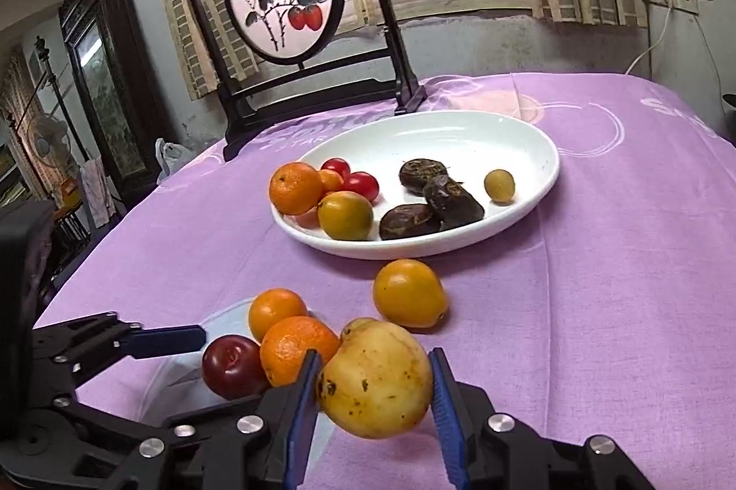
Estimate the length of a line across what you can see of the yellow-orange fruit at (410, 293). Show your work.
Actual size ≈ 4.3 cm
Edges: (375, 279), (448, 310)
Size in the image = √((448 − 375)² + (310 − 279)²) = 79 px
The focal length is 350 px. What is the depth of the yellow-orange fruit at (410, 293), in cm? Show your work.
Depth = focal length × actual size / size in the image = 350 × 4.3 / 79 = 19.1 cm
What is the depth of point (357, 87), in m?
0.505
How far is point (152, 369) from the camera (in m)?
0.221
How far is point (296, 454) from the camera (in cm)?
7.5
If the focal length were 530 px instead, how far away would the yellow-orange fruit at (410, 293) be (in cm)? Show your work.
Depth = focal length × actual size / size in the image = 530 × 4.3 / 79 = 28.8 cm
